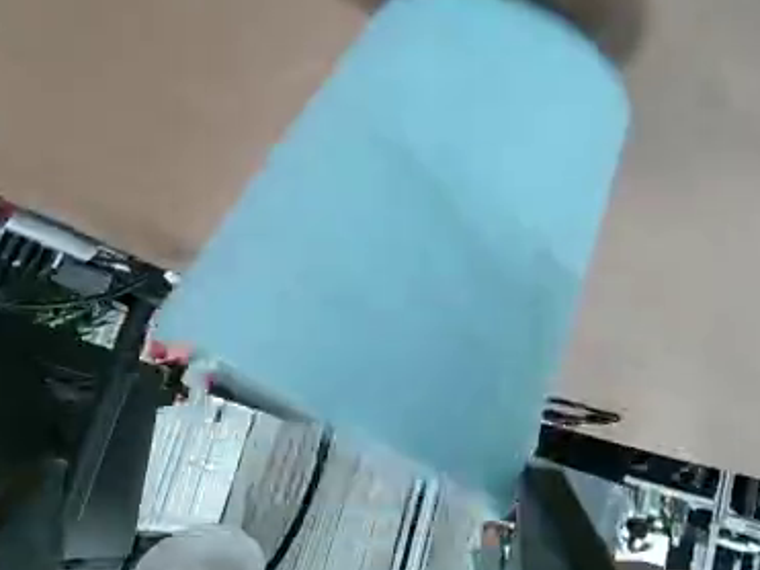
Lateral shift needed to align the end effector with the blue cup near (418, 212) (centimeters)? Right 2.1cm
